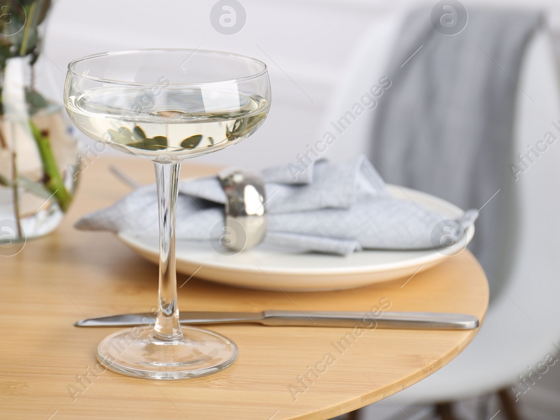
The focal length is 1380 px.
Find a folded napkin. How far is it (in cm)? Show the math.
Pixel: (297, 212)
Opposite edges: (85, 216), (474, 216)
Size in the image = 474 − 85 = 389 px
Real size ≈ 26.0 cm
Depth = focal length × real size / size in the image = 1380 × 26.0 / 389 = 92.2 cm
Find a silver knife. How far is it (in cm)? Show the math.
Pixel: (305, 320)
Opposite edges: (78, 320), (478, 320)
Size in the image = 478 − 78 = 400 px
Real size ≈ 24.5 cm
Depth = focal length × real size / size in the image = 1380 × 24.5 / 400 = 84.5 cm
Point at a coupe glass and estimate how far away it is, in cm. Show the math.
Pixel: (168, 137)
Opposite edges: (168, 49), (168, 378)
Size in the image = 378 − 49 = 329 px
Real size ≈ 18.4 cm
Depth = focal length × real size / size in the image = 1380 × 18.4 / 329 = 77.2 cm
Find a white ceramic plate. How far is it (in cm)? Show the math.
Pixel: (306, 265)
Opposite edges: (118, 239), (468, 241)
Size in the image = √((468 − 118)² + (241 − 239)²) = 350 px
Real size ≈ 22.4 cm
Depth = focal length × real size / size in the image = 1380 × 22.4 / 350 = 88.3 cm
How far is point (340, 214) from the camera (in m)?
0.918
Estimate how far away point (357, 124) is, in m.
1.426
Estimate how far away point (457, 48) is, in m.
1.381
